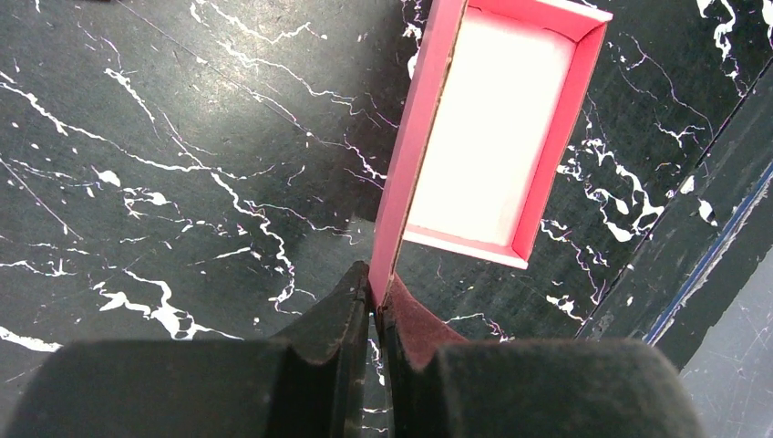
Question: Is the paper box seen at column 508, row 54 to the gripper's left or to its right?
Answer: right

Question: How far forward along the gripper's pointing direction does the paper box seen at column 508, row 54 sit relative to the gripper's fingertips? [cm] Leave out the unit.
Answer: 11.1

